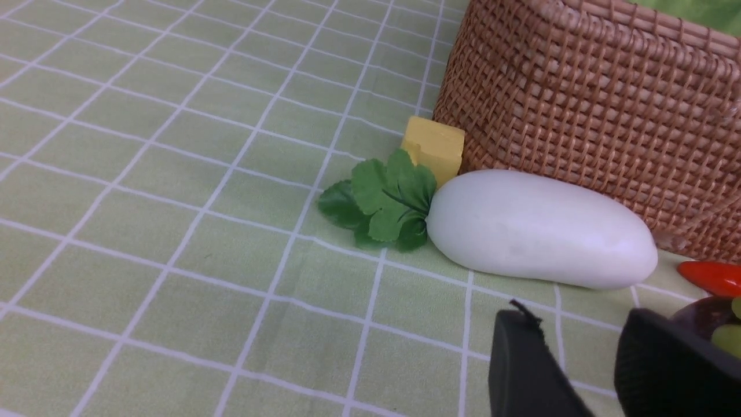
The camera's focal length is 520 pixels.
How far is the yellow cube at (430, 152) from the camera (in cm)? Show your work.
Real span ≈ 3.4 cm
Edge pixels: (402, 144), (461, 162)
Apparent span = √((461 − 402)² + (162 − 144)²) = 62 px
Depth = focal length × real span ÷ apparent span = 520 × 3.4 ÷ 62 = 28.5 cm
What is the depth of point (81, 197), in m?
0.251
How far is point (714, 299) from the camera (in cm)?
25.9
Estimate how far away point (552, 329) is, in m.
0.256
